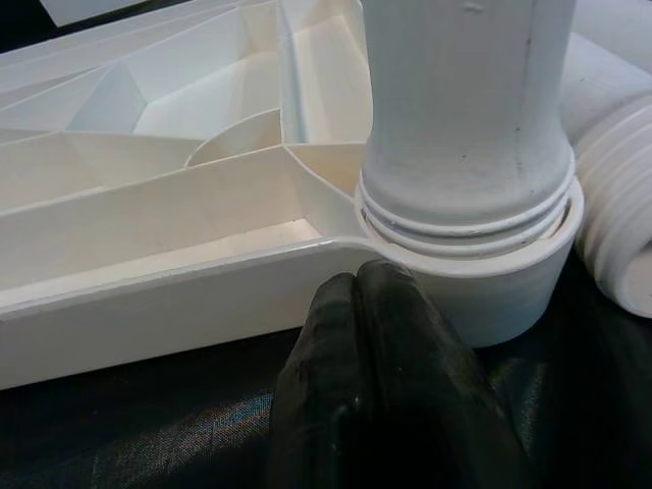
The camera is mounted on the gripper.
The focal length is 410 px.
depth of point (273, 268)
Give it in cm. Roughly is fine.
Maybe 9 cm.
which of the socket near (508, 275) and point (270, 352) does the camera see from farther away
Point (270, 352) is the more distant one.
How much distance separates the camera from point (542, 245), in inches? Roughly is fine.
Roughly 3 in from the viewpoint.
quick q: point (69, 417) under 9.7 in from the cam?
yep
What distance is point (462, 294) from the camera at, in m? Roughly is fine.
About 0.08 m from the camera.
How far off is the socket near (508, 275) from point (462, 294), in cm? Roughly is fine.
Approximately 1 cm.
